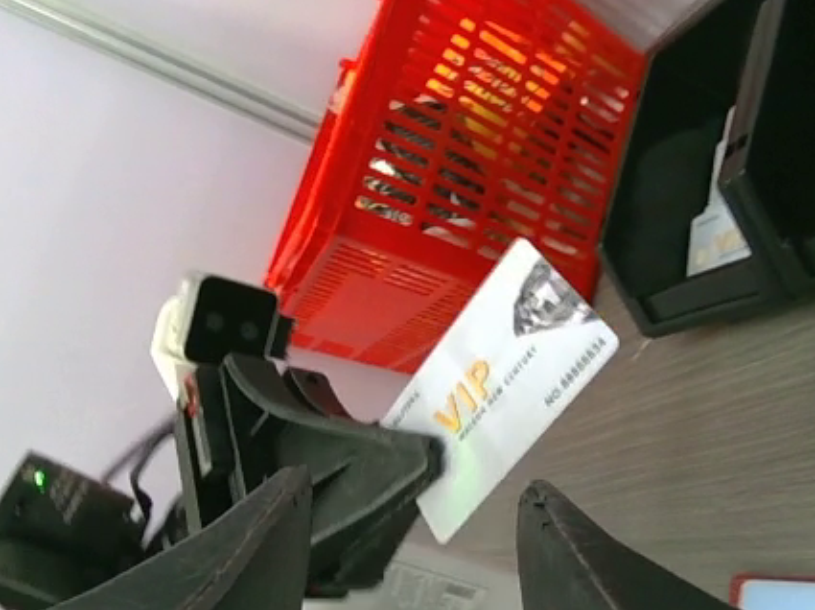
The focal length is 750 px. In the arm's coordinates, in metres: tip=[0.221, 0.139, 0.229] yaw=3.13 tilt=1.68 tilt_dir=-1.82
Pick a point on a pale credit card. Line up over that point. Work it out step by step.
Pale credit card: pixel (526, 346)
Going straight down, the gripper lands: right of the image
Offset right in the image ≈ 0.002 m
Offset up in the image ≈ 0.078 m
Image right, in the arm's axes = (cos(yaw), sin(yaw)) = (cos(3.13), sin(3.13)) = (-1.000, 0.012)
Image up, in the arm's axes = (-sin(yaw), cos(yaw)) = (-0.012, -1.000)
Move = offset right × image right + offset up × image up = 0.002 × (-1.000, 0.012) + 0.078 × (-0.012, -1.000) = (-0.003, -0.078) m
New position = tip + move = (0.221, 0.139) + (-0.003, -0.078) = (0.218, 0.061) m
Distance to move = √((-0.003)² + (-0.078)²) = 0.078 m
Lined up already (within 0.02 m)? 0.078 ≥ 0.02, so no
